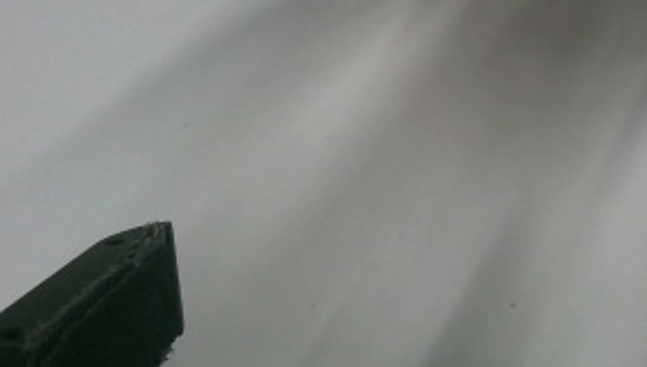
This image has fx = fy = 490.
the spot at (1, 75) vs the spot at (559, 347) nearer camera: spot at (559, 347)
camera-to-spot at (3, 304) distance (inches): 5.9
more distant: the spot at (503, 202) or the spot at (152, 98): spot at (152, 98)
viewer distance to the spot at (62, 37) (inches): 8.1
the spot at (254, 202) depth from viewpoint (inches): 6.4
est. distance the spot at (152, 98) to the spot at (1, 75) (inches): 2.3
the spot at (3, 304) ↔ the spot at (559, 347) distance (inches): 6.4
